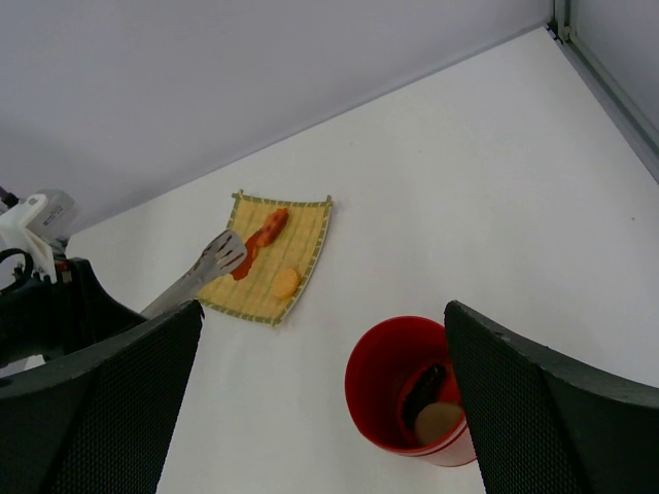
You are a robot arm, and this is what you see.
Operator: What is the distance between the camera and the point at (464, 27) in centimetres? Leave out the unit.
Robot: 66.3
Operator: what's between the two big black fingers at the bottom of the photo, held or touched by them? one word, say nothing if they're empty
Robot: nothing
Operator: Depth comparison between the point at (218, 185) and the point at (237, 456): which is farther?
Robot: point at (218, 185)
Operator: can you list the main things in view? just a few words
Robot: yellow mat, red container, slotted utensil, small food-like items, another robot arm, white table
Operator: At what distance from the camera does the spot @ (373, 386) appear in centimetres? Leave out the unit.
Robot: 38.2
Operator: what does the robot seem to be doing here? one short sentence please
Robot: it seems to be moving small food-like items between a mat and a container using a utensil.
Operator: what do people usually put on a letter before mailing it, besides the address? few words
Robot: a postage stamp
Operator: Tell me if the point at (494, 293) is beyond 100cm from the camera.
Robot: no
